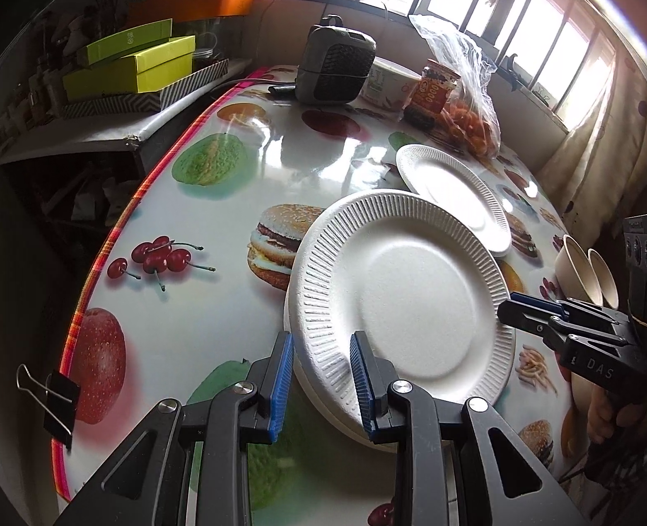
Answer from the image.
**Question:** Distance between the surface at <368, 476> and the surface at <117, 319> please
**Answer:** 18.4 cm.

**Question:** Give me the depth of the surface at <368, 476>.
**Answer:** 10.7 cm.

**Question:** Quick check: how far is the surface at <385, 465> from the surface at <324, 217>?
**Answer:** 15.6 cm.

